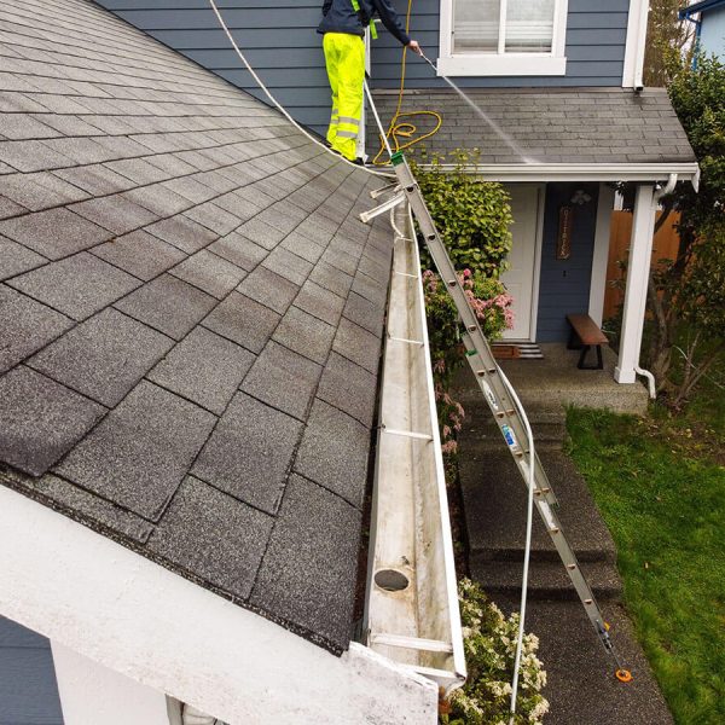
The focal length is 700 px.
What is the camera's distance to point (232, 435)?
4.94 feet

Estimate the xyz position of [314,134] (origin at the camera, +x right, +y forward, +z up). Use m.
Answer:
(-0.49, 7.21, 2.35)

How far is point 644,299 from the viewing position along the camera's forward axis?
339 inches

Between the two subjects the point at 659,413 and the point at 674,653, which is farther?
the point at 659,413

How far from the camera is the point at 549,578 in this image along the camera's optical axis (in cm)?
557

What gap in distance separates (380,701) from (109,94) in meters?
3.82

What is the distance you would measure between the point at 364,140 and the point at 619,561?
5106 millimetres

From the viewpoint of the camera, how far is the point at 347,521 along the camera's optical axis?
1.44 metres

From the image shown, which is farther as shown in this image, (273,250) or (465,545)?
(465,545)

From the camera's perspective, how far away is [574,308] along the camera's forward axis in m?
10.2

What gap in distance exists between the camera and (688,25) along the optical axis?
80.7 ft

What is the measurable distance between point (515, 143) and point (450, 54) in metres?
1.49

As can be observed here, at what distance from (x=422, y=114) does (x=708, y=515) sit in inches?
215

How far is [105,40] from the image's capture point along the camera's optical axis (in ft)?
19.0

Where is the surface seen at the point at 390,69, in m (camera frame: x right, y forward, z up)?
(0.35, 8.69, 3.64)

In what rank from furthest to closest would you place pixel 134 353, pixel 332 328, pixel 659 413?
pixel 659 413 > pixel 332 328 > pixel 134 353

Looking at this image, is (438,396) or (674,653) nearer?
(674,653)

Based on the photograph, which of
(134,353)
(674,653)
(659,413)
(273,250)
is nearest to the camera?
(134,353)

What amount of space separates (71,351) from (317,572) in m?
0.69

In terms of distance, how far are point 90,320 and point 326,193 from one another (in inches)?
141

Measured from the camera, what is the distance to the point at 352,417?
197 centimetres

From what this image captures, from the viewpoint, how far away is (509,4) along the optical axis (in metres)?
8.29

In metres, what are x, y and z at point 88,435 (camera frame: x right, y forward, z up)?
(-0.48, 1.22, -0.13)
